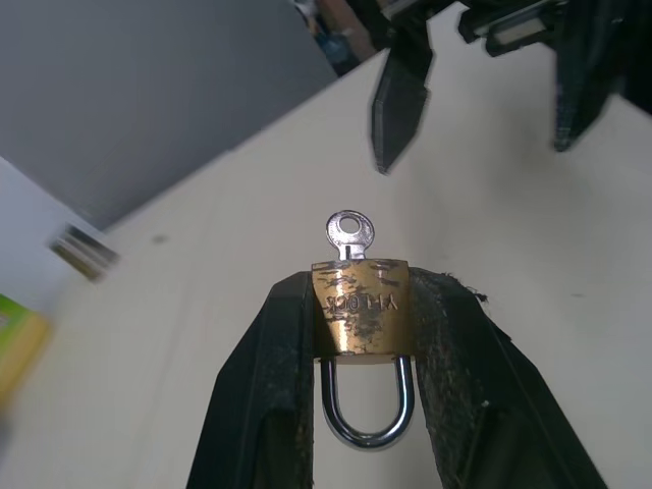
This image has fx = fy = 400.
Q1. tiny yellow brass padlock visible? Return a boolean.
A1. true

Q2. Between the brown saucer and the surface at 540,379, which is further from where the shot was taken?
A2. I don't see the brown saucer anywhere in the frame.

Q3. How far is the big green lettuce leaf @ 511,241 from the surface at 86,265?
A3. The camera can't see the big green lettuce leaf from here.

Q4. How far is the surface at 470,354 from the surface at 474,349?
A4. It's about 0.1 cm.

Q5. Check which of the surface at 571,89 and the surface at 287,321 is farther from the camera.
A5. The surface at 571,89, I'd say.

